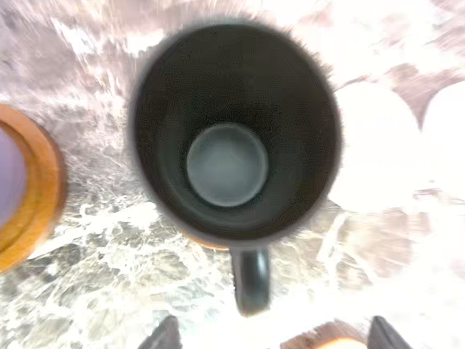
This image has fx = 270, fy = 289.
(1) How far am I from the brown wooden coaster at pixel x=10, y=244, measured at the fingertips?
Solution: That's about 0.179 meters.
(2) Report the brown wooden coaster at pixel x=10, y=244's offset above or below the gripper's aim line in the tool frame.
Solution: Move 0.024 meters down.
